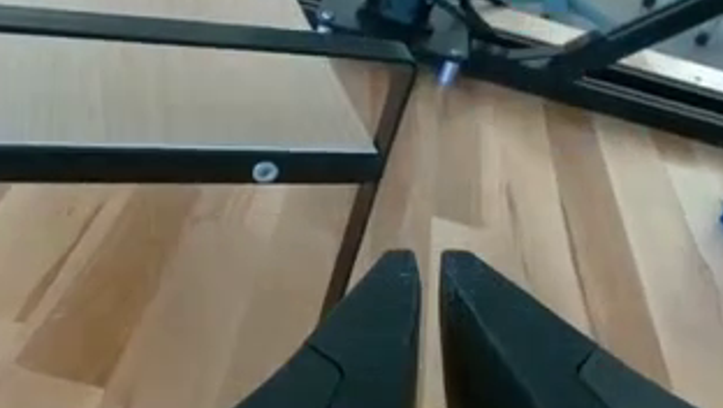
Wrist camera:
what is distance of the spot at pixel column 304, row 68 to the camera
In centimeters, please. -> Its depth is about 25.2cm.
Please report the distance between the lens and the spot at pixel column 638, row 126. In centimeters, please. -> Approximately 62.8cm.
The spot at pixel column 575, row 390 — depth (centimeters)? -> Estimated at 6.7cm.
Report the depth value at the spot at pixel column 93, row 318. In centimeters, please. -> Its depth is about 33.5cm.
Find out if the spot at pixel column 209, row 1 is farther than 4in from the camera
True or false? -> True
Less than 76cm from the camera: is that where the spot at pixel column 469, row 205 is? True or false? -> True
